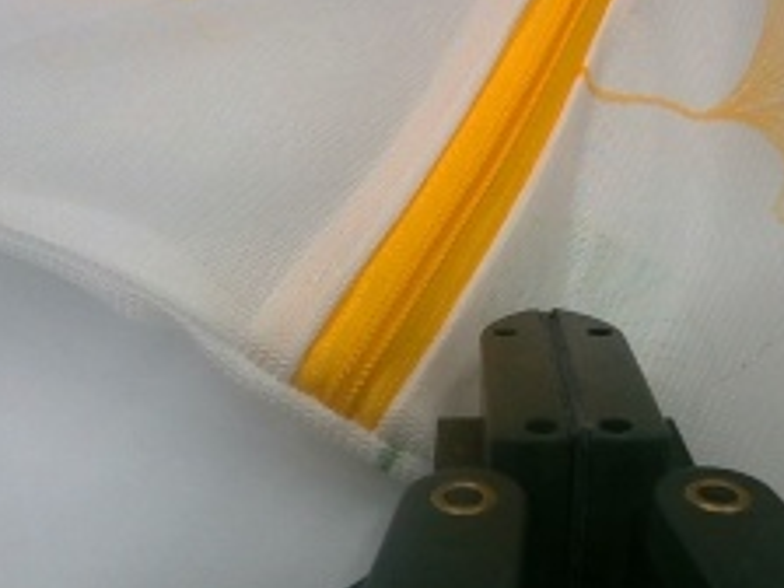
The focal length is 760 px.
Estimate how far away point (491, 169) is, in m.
0.113
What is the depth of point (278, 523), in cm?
10.3
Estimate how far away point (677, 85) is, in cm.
12.8
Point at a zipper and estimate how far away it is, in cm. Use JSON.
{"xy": [456, 211], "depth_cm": 10.9}
